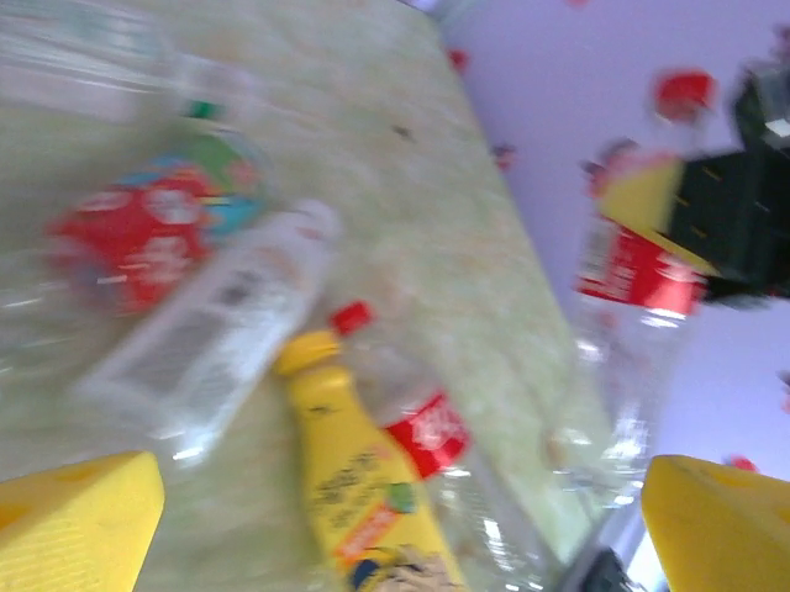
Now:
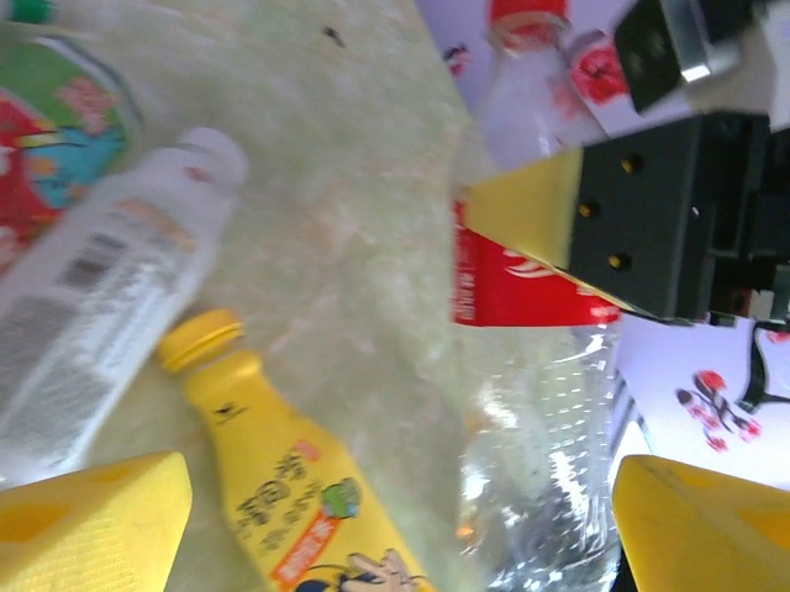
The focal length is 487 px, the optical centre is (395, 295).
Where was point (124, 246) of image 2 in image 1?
[258, 280]
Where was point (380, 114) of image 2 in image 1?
[439, 198]
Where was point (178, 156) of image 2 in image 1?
[295, 219]
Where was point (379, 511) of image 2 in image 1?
[429, 521]
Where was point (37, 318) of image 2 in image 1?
[202, 324]
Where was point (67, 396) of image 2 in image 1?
[215, 383]
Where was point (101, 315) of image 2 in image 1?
[240, 328]
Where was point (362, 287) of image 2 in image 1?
[416, 341]
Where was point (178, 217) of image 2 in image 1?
[295, 263]
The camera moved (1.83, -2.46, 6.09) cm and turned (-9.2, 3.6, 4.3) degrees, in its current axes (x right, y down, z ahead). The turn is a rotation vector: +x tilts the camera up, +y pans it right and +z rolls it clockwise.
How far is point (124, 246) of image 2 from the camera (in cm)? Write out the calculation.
Same point in image 1: (258, 280)
Lens distortion: small
With the camera's turn undone = (258, 280) rotated by (9.2, -3.6, -4.3) degrees = (218, 212)
Disparity in x = 218 − 124 = 94 px
Pixels from centre = 218 − 395 = -177 px
Depth = (focal length × move right − pixels from centre × move ahead) ÷ disparity = (487 × 1.83 − (-177) × 6.09) ÷ 94 = (891.21 − (-1077.93)) ÷ 94 = 1969.14 ÷ 94 = 20.9 cm
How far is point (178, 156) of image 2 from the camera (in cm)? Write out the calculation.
Same point in image 1: (295, 219)
Lens distortion: small
With the camera's turn undone = (295, 219) rotated by (9.2, -3.6, -4.3) degrees = (249, 144)
Disparity in x = 249 − 178 = 71 px
Pixels from centre = 249 − 395 = -146 px
Depth = (focal length × move right − pixels from centre × move ahead) ÷ disparity = (487 × 1.83 − (-146) × 6.09) ÷ 71 = (891.21 − (-889.14)) ÷ 71 = 1780.35 ÷ 71 = 25.1 cm
